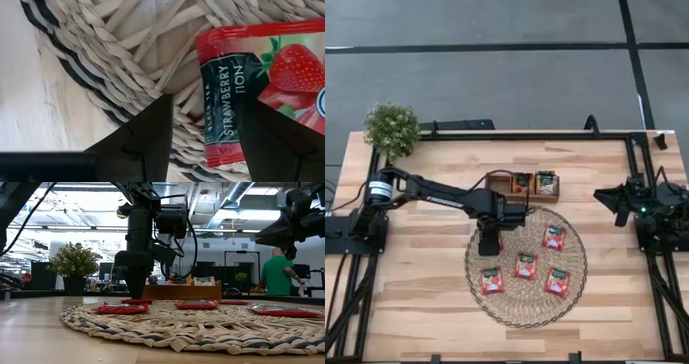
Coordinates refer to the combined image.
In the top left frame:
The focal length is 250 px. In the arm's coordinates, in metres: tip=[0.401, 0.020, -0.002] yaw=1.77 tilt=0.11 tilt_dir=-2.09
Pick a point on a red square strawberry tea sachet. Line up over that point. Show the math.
Red square strawberry tea sachet: at (303, 90)
Going straight down, the gripper lands at: (206, 106)
Gap right in the picture ≈ 0.037 m
Gap up in the picture ≈ 0.011 m
Picture right, in the arm's axes = (cos(yaw), sin(yaw)) = (cos(1.77), sin(1.77)) = (-0.198, 0.980)
Picture up, in the arm's axes = (-sin(yaw), cos(yaw)) = (-0.980, -0.198)
Move = gap right * picture right + gap up * picture up = 0.037 * (-0.198, 0.980) + 0.011 * (-0.980, -0.198) = (-0.018, 0.034) m
Target = tip + move = (0.401, 0.020) + (-0.018, 0.034) = (0.383, 0.054) m
Distance to move = sqrt((-0.018)^2 + 0.034^2) = 0.038 m
Already lined up (within 0.02 m)? 0.038 >= 0.02, so no
